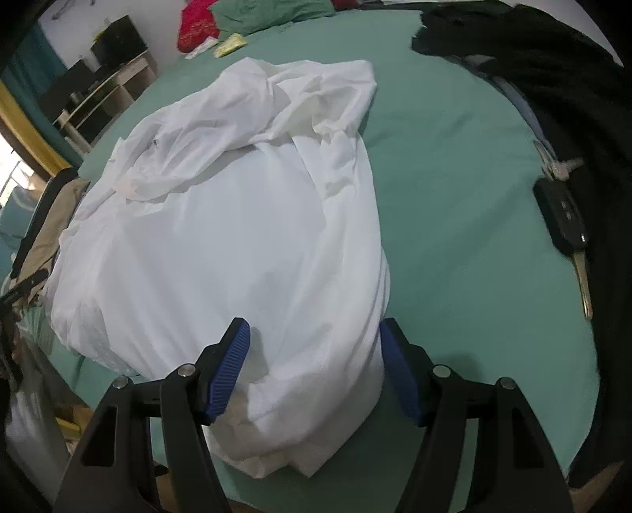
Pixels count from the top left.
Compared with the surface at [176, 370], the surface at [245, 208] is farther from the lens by 3.3 in.
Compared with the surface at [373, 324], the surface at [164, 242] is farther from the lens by 2.0 in.
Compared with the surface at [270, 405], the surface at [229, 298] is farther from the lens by 1.4 in.
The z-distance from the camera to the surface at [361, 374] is 4.0 in.
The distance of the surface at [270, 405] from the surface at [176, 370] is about 2.0 in.
